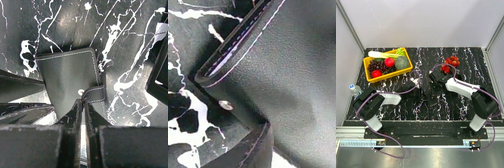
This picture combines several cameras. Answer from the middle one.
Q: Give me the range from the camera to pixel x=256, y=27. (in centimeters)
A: Approximately 13.4 cm.
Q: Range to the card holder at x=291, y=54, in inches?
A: Approximately 5.8 in.
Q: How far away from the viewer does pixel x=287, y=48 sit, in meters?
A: Approximately 0.144 m.
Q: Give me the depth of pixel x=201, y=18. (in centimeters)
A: Approximately 13.6 cm.
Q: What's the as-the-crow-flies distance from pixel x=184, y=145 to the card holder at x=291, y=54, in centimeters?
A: Approximately 6.0 cm.
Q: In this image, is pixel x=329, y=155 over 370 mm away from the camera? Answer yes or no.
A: No.
